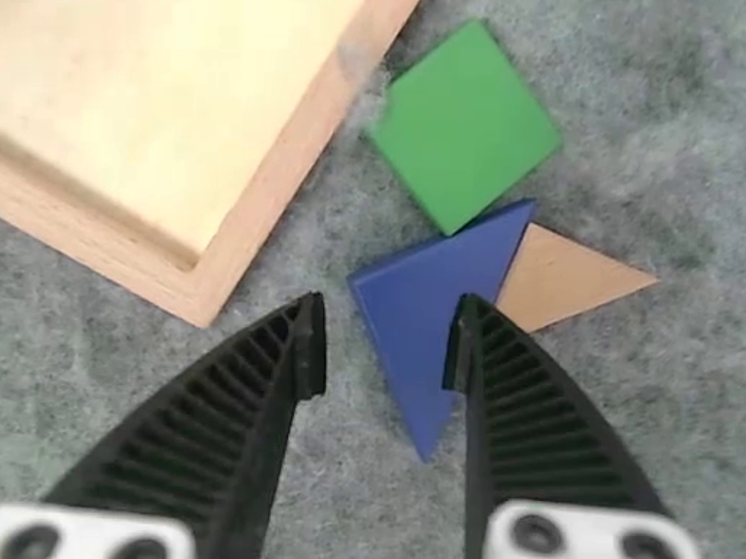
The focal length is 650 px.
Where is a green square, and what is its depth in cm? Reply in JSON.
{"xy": [462, 131], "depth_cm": 15.1}
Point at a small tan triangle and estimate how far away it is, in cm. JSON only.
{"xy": [558, 280], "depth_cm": 15.6}
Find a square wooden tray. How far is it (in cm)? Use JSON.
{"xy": [136, 48], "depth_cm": 14.8}
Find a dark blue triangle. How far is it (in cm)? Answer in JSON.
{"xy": [407, 294], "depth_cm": 15.3}
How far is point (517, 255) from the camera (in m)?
0.15
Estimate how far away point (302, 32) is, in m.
0.15
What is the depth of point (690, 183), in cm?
16.4
